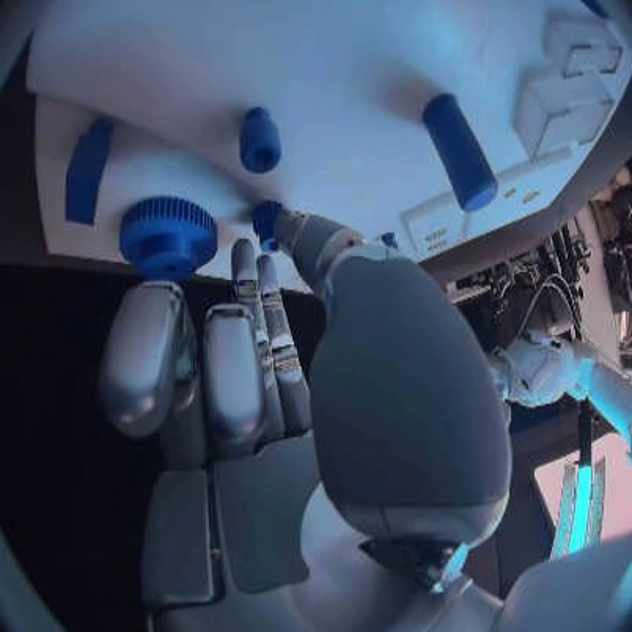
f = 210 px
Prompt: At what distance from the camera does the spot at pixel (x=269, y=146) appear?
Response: Around 5.6 centimetres.

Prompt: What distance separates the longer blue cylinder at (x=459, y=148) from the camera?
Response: Around 5.8 centimetres.

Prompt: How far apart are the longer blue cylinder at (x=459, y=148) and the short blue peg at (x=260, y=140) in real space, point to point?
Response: Around 7.0 centimetres.

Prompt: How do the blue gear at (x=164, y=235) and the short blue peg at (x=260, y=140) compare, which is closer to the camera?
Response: The short blue peg.

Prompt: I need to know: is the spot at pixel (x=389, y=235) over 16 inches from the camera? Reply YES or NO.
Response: NO.

